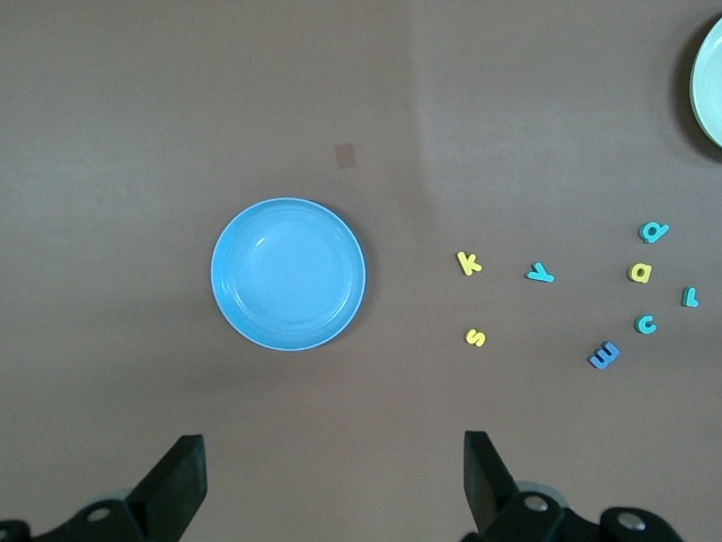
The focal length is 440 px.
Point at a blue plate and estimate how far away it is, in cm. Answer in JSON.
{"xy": [287, 264], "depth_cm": 57.5}
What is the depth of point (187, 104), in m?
0.554
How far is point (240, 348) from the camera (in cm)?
59.5
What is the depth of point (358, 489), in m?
0.622
